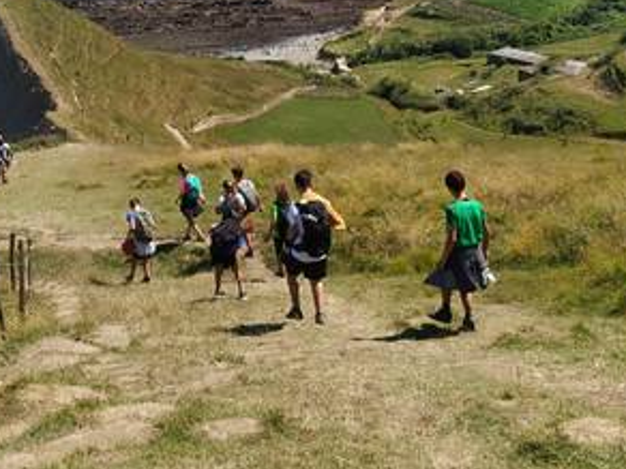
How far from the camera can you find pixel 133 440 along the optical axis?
1165 centimetres

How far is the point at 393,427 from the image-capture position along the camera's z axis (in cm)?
1111

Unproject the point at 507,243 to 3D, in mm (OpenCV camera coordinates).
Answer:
(3299, 133, 20001)

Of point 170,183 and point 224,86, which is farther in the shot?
point 224,86

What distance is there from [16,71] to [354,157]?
25281 millimetres

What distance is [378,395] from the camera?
12293mm

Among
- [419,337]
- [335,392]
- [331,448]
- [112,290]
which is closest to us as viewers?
[331,448]

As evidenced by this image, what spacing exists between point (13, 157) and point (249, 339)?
27617 mm

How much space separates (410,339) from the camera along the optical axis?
15658 mm

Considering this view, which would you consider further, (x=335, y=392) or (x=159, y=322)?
(x=159, y=322)

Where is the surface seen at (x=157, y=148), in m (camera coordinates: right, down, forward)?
(-6.21, -3.44, 46.56)

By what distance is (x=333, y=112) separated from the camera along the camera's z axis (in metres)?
63.4

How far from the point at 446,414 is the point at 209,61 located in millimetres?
58054

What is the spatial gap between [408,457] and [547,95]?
5894 cm

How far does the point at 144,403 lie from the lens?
13100mm

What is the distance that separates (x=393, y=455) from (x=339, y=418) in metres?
1.35

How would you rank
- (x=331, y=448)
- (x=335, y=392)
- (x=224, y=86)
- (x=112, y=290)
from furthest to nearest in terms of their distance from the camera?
(x=224, y=86)
(x=112, y=290)
(x=335, y=392)
(x=331, y=448)

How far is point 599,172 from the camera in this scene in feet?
91.2

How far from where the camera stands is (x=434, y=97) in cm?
6955

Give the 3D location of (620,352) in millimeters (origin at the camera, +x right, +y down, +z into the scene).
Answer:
(3580, 1357, 13809)

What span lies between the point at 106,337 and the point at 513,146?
3724 cm

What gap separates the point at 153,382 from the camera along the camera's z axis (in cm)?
1428

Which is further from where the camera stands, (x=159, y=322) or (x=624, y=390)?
(x=159, y=322)
